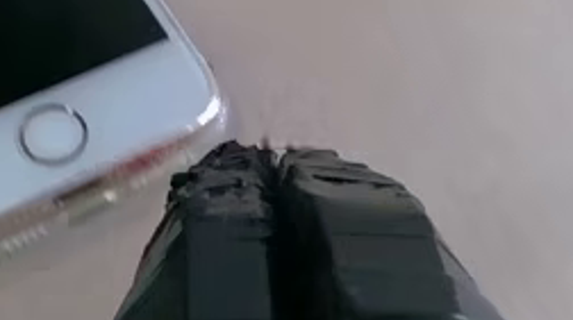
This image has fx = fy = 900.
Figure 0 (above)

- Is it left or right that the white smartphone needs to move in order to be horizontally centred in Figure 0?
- right
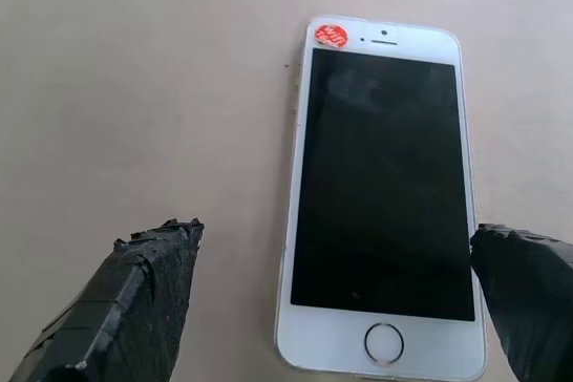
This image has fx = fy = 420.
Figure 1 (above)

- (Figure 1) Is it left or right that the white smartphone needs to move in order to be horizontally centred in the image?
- left
